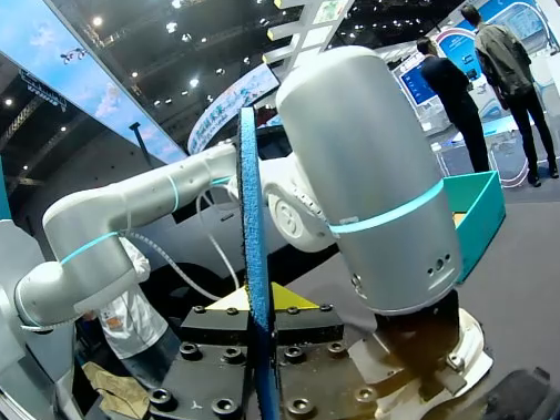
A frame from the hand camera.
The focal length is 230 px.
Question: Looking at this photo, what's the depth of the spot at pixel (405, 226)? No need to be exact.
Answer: 12 centimeters.

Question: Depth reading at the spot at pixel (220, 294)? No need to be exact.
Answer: 256 centimeters.

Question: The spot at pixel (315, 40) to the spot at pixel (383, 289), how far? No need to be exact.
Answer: 839 centimeters.

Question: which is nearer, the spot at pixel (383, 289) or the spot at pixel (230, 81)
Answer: The spot at pixel (383, 289).

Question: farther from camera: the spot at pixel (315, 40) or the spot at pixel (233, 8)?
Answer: The spot at pixel (315, 40).

